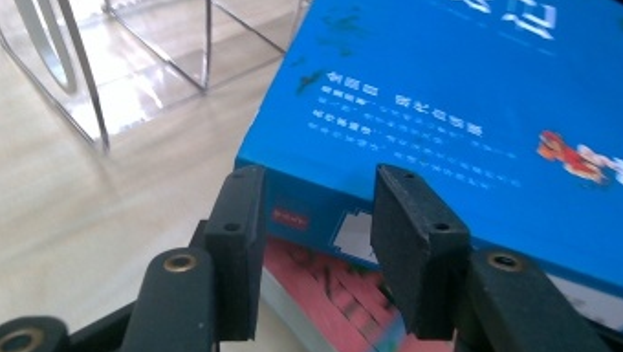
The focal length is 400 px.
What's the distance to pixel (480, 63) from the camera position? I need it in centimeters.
17.8 centimeters.

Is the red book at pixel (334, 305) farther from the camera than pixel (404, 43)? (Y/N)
N

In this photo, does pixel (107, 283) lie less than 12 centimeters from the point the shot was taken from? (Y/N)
N

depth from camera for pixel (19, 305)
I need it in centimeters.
Roughly 16.1 centimeters.

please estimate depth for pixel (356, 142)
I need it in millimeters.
Close to 119 millimeters.

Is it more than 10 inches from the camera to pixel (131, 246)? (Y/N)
N

